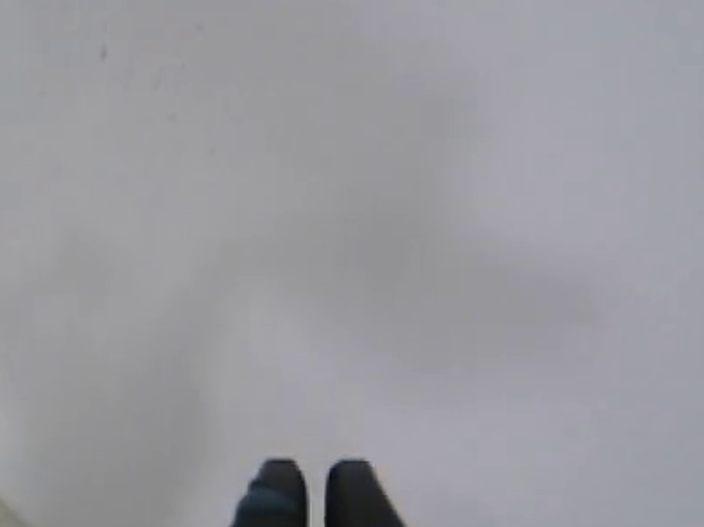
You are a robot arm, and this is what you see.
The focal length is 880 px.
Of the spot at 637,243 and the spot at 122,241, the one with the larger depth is the spot at 122,241.
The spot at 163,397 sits 47.5cm from the camera.
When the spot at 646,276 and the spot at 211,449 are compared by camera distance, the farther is the spot at 211,449.
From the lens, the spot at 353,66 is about 39.0cm away.
